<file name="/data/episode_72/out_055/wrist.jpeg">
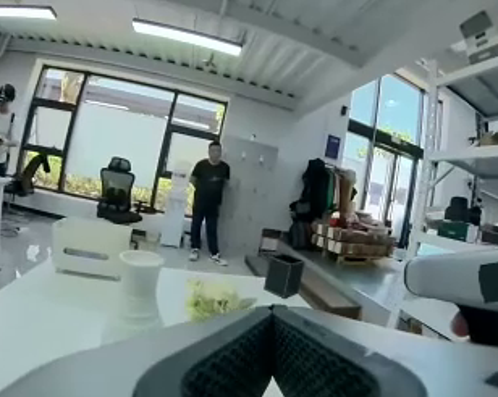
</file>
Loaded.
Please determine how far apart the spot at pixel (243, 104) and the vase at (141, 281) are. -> ~13.6 feet
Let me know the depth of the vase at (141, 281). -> ~0.9 feet
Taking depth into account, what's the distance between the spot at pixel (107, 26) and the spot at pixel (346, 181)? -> ~14.7 feet
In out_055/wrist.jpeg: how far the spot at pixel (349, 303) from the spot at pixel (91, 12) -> ~14.5 feet
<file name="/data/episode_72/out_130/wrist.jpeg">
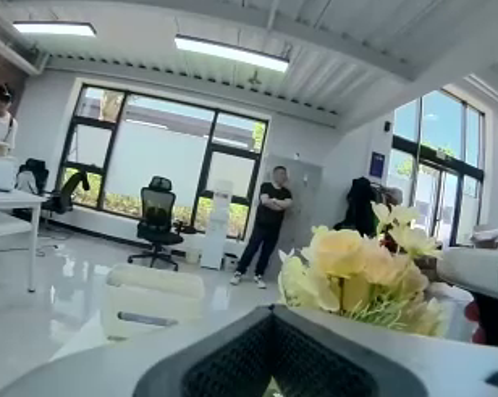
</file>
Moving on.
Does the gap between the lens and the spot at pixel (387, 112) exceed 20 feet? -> No
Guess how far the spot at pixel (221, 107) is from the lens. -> ~13.0 feet
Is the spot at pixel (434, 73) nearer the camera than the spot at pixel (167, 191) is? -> Yes
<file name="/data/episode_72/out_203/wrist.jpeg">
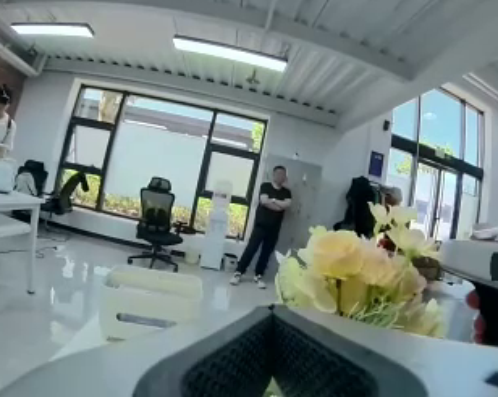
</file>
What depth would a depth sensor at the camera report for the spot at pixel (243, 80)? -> ~11.4 feet
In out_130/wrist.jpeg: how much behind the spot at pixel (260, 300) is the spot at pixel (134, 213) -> ~4.3 feet
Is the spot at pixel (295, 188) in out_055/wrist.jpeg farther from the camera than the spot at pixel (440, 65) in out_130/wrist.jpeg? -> Yes
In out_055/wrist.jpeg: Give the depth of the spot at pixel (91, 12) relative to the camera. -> ~7.6 feet
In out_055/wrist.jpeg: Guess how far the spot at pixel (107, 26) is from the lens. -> ~8.7 feet
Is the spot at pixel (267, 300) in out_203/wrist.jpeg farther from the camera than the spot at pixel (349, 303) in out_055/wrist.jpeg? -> Yes
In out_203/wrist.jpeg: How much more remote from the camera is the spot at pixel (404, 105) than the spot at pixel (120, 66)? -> ~2.9 feet
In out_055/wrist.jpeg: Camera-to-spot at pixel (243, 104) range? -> ~13.3 feet
